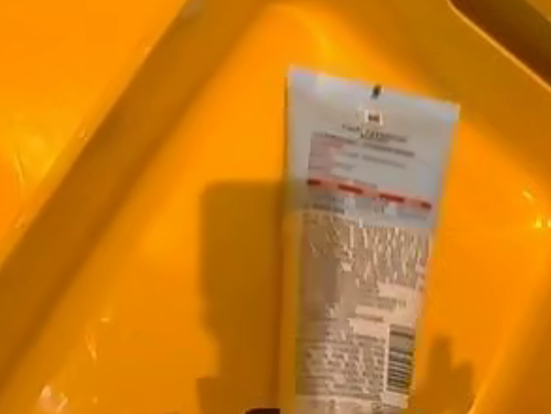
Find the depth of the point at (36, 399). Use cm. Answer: Approximately 28.0 centimeters.
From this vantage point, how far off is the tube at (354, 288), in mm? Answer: Approximately 281 millimeters.
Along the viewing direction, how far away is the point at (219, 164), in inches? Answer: Approximately 12.1 inches.
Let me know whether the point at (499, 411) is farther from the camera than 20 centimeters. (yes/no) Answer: Yes.
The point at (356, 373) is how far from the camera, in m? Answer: Approximately 0.274 meters.
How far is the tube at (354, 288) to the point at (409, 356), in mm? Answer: Approximately 34 millimeters.
